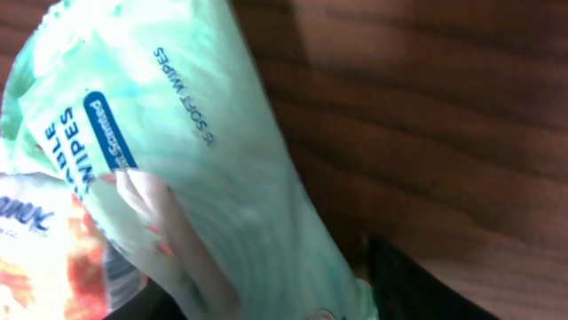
depth of the point at [82, 270]

3.0 inches

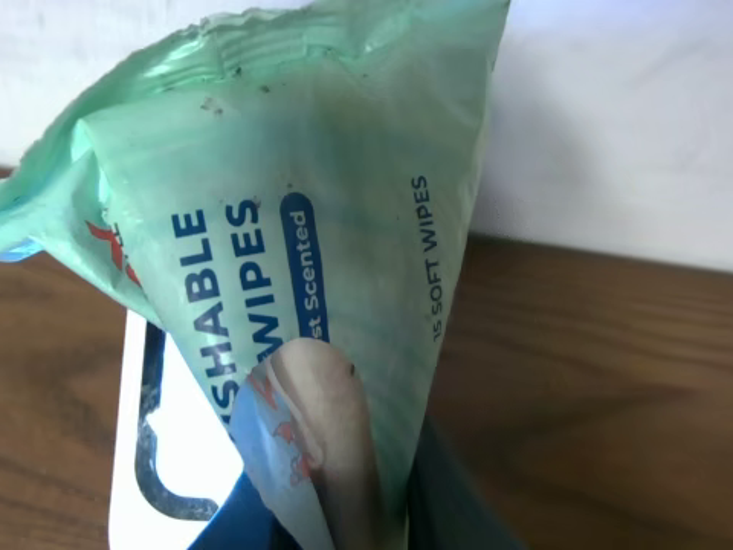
depth of the point at [341, 459]

2.5 inches

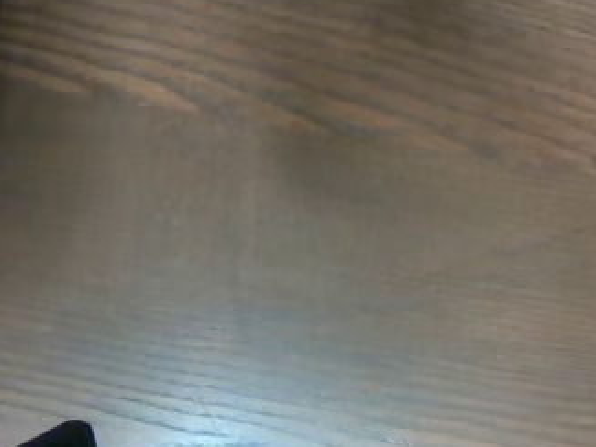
depth of the point at [123, 372]

13.5 inches

